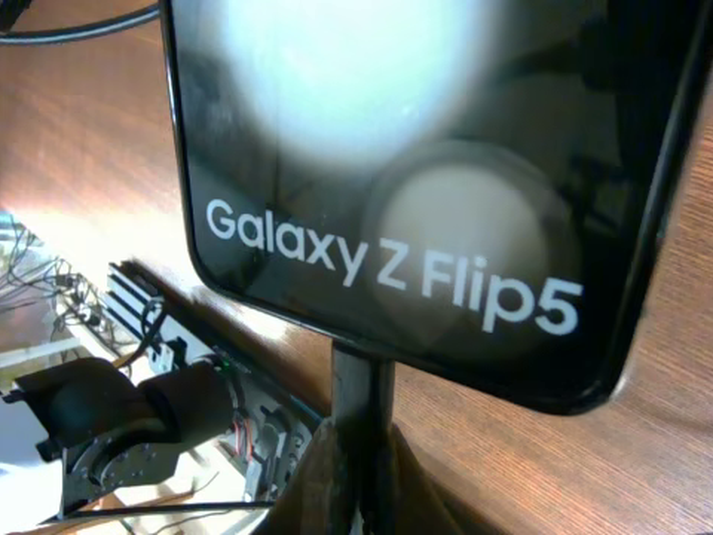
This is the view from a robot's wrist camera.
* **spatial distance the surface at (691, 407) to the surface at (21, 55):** 76 cm
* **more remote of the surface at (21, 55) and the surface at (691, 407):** The surface at (21, 55)
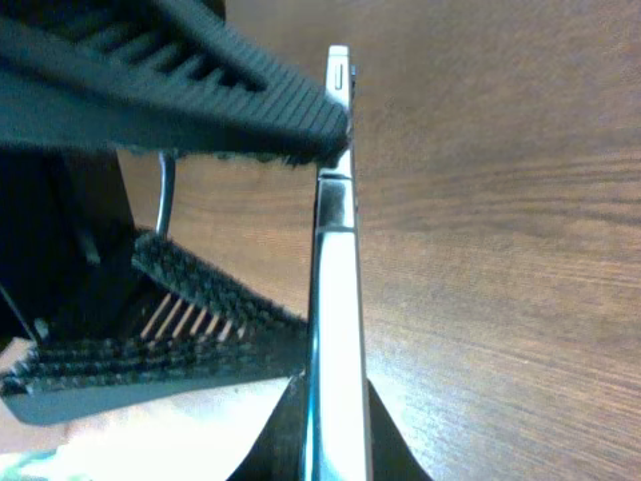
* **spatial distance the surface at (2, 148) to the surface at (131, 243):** 5 cm
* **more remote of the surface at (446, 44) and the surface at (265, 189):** The surface at (265, 189)
